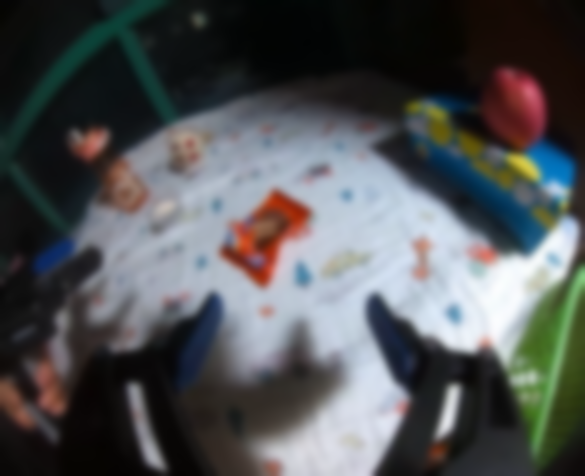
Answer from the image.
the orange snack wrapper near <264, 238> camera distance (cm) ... 24.2
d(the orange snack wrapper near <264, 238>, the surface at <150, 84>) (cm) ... 55.7
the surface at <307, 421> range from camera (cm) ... 13.7
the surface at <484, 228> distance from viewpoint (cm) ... 18.6
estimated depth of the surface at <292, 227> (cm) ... 23.6
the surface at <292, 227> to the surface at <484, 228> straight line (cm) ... 22.1
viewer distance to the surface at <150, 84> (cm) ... 40.1
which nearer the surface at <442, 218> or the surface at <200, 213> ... surface at <442, 218>
